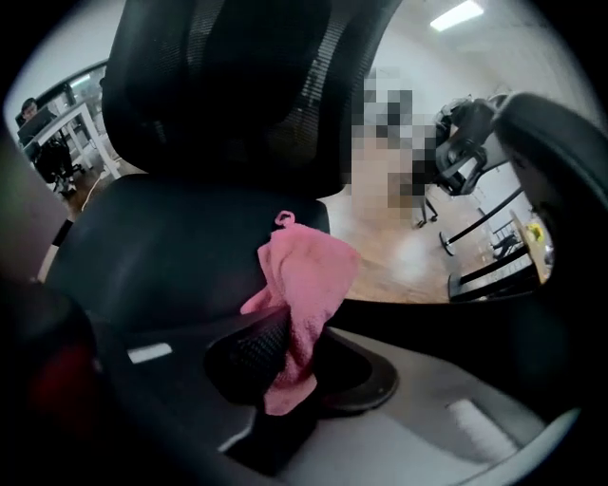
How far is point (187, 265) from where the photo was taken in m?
0.125

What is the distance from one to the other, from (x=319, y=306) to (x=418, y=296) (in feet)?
3.349

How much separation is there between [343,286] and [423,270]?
113.8 cm

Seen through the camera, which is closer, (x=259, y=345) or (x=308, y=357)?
(x=259, y=345)

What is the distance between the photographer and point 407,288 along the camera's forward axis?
762mm

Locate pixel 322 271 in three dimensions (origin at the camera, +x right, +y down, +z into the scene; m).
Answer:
(0.013, 0.025, 0.113)

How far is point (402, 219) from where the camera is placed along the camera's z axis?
105.2 centimetres

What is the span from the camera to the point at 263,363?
2.62 inches

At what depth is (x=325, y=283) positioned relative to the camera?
109mm

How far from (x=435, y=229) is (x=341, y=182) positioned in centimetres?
156.1

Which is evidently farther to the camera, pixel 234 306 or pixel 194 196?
pixel 194 196

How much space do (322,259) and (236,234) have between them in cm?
10.4

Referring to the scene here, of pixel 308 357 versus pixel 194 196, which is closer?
pixel 308 357

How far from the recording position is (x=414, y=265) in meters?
0.863

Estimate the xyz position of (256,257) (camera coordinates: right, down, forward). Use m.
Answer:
(-0.054, 0.019, 0.148)

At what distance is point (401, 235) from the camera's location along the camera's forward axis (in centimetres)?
96.0

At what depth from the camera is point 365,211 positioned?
96.4cm

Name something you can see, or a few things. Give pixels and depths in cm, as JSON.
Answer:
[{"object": "pink cloth", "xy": [307, 270], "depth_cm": 11.4}]
